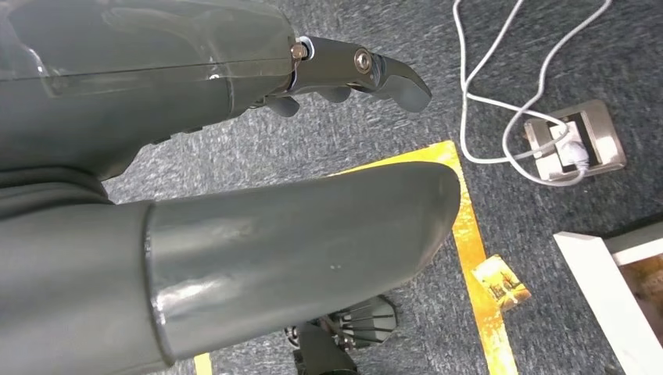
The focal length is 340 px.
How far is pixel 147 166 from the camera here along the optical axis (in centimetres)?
94.4

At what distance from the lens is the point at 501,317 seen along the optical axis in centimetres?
60.9

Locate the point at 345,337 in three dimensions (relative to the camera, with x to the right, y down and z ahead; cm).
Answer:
(2.4, 30.5, 69.5)

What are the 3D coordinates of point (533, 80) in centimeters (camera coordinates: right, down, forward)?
(36.7, -20.2, 61.4)

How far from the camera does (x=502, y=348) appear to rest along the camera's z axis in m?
0.605

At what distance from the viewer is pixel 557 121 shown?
58.5 centimetres

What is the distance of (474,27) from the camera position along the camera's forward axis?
658 millimetres

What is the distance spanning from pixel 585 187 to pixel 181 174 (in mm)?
898

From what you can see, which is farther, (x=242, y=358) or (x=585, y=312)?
(x=242, y=358)

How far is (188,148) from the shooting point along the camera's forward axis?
2.941ft

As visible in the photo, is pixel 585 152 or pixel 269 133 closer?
pixel 585 152

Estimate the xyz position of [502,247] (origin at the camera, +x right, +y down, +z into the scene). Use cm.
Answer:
(30.9, 10.4, 61.5)

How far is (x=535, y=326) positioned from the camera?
0.588m

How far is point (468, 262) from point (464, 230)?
0.199ft

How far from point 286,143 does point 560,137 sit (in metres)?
0.544

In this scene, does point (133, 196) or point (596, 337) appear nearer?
point (596, 337)

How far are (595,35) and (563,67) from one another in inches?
2.84

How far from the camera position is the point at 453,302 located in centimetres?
64.0

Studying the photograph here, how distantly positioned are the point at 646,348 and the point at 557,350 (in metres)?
0.157

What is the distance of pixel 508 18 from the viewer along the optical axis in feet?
2.085

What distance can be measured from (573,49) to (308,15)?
0.554 m
